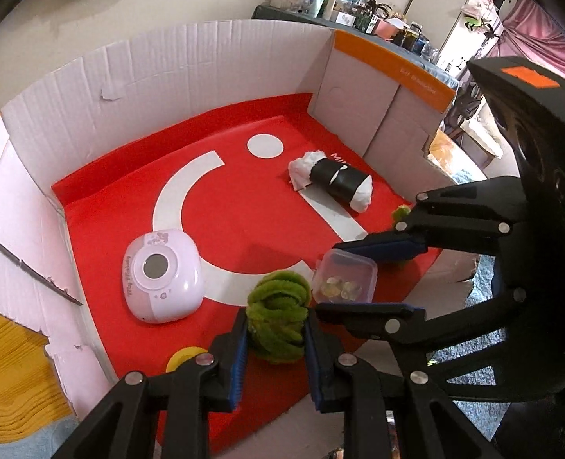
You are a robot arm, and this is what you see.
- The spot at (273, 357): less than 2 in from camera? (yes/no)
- No
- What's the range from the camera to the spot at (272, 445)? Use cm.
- Roughly 7.9 cm
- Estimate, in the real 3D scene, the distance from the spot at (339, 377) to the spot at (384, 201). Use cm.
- Roughly 16.9 cm
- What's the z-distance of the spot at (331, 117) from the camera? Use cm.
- Roughly 23.8 cm
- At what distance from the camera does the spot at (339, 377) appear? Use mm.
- Roughly 70 mm
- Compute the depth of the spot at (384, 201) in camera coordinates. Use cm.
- Roughly 20.2 cm
